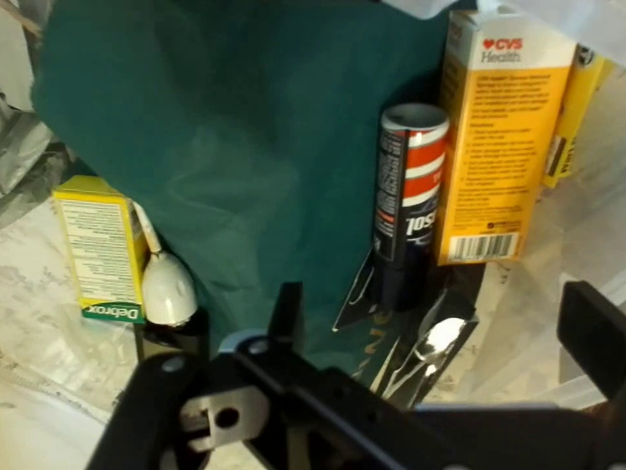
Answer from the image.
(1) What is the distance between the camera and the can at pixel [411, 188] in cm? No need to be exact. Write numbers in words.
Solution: Twenty-six centimetres
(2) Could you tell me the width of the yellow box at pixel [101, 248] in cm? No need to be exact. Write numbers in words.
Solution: Five centimetres
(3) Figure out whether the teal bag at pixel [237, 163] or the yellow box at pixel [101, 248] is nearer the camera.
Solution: The teal bag
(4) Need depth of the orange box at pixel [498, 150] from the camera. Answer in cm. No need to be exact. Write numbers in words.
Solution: Twenty-five centimetres
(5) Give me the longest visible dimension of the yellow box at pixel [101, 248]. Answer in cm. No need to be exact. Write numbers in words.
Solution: Eleven centimetres
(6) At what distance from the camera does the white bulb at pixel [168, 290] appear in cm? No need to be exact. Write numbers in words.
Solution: Thirty-two centimetres
